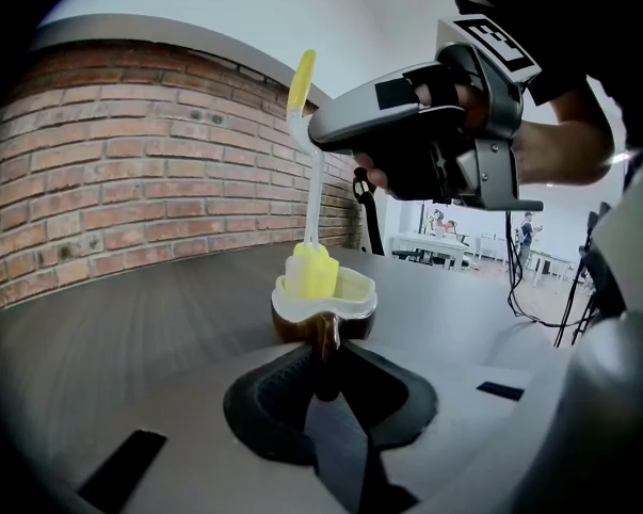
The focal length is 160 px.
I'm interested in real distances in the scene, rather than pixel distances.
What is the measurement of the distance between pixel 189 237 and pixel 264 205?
0.963ft

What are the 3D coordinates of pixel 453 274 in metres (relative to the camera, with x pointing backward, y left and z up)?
(-0.369, -0.369, -0.048)

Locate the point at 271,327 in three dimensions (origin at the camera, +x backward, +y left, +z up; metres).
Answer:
(-0.173, 0.059, -0.082)

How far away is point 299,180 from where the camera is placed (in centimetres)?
69.5

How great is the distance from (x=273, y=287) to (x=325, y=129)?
24.6 cm

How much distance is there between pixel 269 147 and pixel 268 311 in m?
0.617

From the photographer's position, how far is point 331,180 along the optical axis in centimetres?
86.8

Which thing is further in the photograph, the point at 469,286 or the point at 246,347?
the point at 469,286

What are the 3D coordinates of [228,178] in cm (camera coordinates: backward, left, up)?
(-46.0, 30.6, 25.9)

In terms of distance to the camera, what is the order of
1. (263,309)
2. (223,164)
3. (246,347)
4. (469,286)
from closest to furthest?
1. (246,347)
2. (263,309)
3. (469,286)
4. (223,164)

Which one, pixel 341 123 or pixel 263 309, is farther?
pixel 263 309

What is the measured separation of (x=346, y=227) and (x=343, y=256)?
617 millimetres

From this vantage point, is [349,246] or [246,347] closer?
[246,347]

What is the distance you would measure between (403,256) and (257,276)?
1.152 metres

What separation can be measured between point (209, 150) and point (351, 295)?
1.894 ft

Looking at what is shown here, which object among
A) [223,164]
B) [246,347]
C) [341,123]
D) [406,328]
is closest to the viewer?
[341,123]

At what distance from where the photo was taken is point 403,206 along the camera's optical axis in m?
1.911

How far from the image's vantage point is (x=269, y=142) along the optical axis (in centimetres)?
53.5

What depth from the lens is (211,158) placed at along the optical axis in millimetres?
400

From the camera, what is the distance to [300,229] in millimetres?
763

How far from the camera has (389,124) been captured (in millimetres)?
77

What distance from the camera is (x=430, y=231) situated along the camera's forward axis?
8.634ft

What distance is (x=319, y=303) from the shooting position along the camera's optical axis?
0.112 meters
